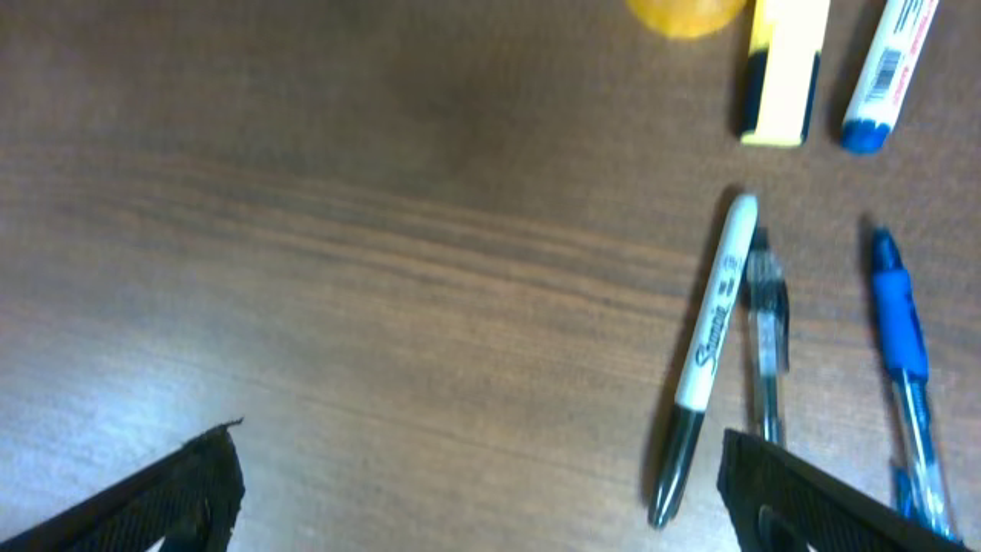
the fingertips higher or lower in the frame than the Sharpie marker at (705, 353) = lower
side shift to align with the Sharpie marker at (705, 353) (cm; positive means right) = 8.5
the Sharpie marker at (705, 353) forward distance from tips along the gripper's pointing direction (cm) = 9.1
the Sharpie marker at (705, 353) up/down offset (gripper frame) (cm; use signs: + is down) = 3.6
